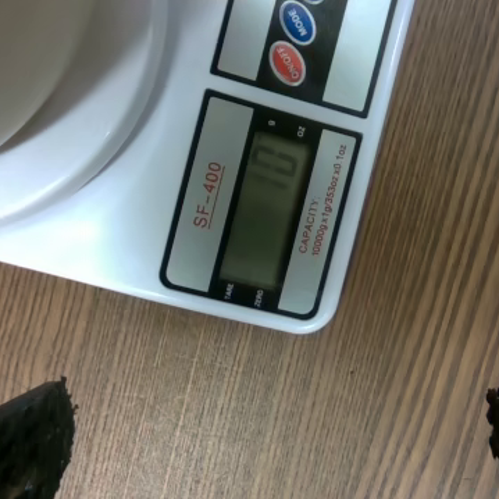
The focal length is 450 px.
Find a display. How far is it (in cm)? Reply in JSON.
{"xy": [268, 209], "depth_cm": 15.4}
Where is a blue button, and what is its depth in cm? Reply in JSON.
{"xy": [296, 18], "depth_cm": 15.2}
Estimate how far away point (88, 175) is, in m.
0.14
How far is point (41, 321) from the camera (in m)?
0.17
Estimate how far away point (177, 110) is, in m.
0.15
